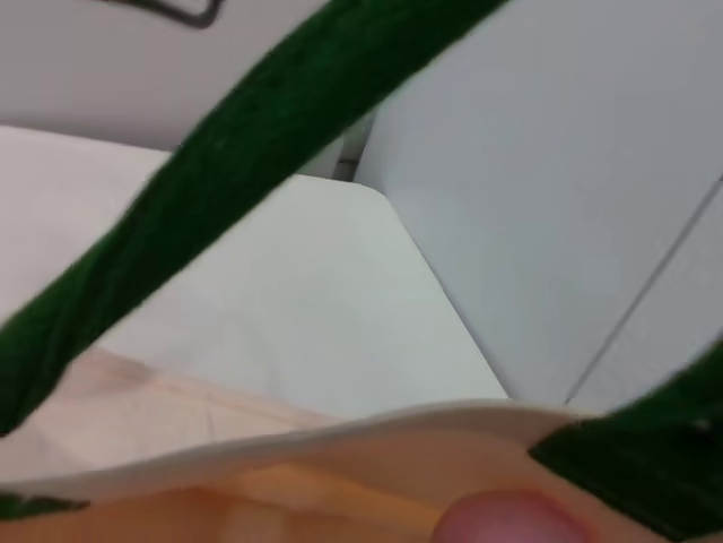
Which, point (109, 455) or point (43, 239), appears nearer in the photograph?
point (109, 455)

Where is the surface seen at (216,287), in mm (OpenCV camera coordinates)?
(-107, 10, 479)

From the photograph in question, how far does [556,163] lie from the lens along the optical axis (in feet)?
1.59

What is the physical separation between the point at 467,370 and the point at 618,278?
5.05 inches

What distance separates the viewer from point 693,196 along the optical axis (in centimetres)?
38.8

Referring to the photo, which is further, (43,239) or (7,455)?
(43,239)

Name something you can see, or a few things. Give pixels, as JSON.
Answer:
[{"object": "handle", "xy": [227, 170]}]

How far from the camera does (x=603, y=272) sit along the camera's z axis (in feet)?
1.46

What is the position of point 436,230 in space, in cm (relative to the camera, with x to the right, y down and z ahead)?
(6.1, -3.9, 61.4)

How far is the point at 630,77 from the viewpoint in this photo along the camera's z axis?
42.8 centimetres

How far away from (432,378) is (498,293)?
0.321 ft

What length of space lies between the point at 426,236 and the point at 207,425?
31.0cm

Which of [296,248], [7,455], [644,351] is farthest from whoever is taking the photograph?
[296,248]

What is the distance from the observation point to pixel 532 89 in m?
0.51

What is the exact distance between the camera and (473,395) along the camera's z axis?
481mm

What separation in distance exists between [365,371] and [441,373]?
6.0 centimetres

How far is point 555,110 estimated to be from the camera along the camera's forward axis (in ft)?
1.60

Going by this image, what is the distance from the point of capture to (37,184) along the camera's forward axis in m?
0.51
